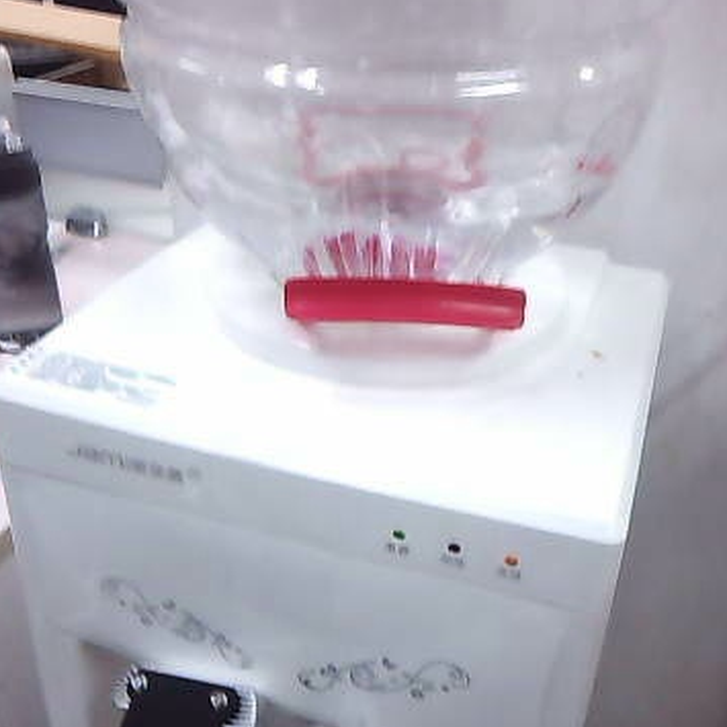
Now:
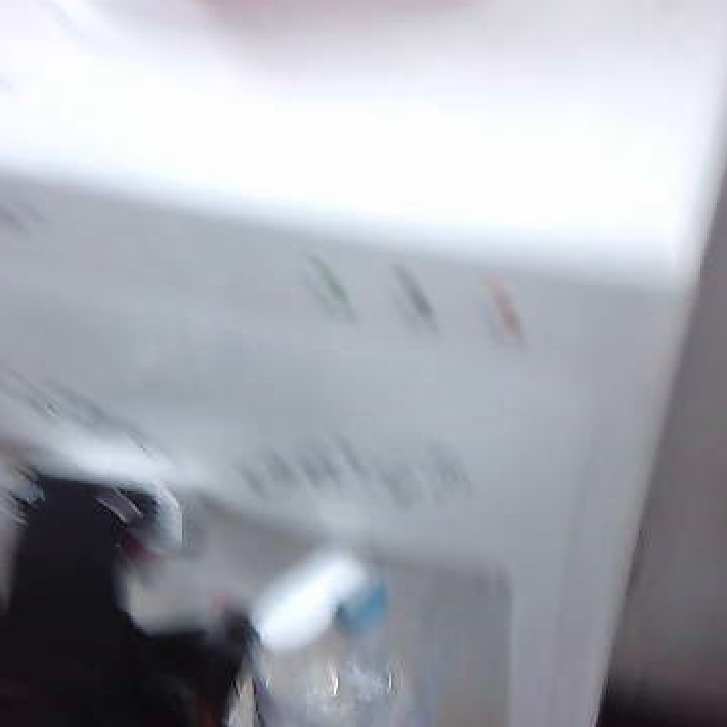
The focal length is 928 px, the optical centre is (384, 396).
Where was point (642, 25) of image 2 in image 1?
[587, 386]
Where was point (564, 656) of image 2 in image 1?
out of view
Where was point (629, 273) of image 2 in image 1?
[588, 539]
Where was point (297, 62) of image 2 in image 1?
[374, 391]
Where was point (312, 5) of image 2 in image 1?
[383, 356]
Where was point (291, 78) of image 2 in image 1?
[371, 401]
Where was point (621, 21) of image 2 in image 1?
[575, 382]
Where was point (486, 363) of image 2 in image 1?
[493, 592]
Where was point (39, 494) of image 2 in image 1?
[143, 682]
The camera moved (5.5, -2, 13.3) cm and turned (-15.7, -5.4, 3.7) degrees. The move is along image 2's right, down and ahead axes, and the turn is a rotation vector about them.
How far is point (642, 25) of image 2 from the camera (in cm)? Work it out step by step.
Same point in image 1: (587, 386)
Lens distortion: small
With the camera's turn undone = (587, 386) rotated by (15.7, 5.4, -3.7) degrees = (683, 103)
Shift in y = 103 - 25 = 78 px
Pixels from centre = 103 - 396 = -293 px
Depth = (focal length * move down - pixels from centre * move ahead) / shift = (928 * (-2) - (-293) * 13.3) / 78 = (-1856 - (-3896.9)) / 78 = 2040.9 / 78 = 26.2 cm
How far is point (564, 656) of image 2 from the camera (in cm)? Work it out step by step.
Same point in image 1: out of view, so can't triangulate
Depth by eye: about 35.7 cm
